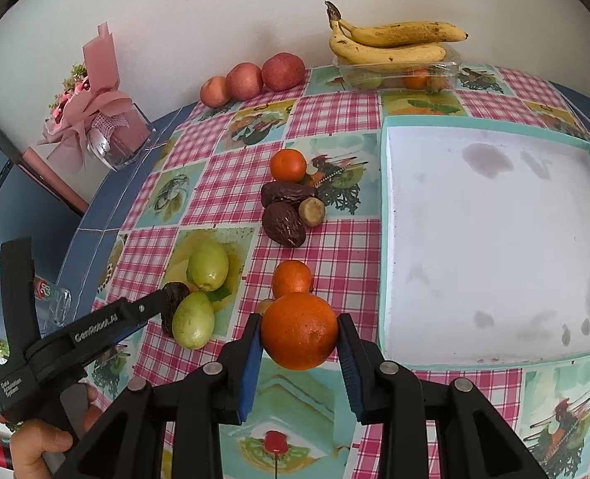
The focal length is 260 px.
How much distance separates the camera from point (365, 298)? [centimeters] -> 19.1 centimeters
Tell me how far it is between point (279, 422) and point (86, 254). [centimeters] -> 50.4 centimeters
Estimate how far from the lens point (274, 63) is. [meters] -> 0.373 meters
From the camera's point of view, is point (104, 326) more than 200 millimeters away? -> Nope
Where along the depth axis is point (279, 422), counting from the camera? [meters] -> 0.159 meters
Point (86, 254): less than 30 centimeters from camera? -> Nope
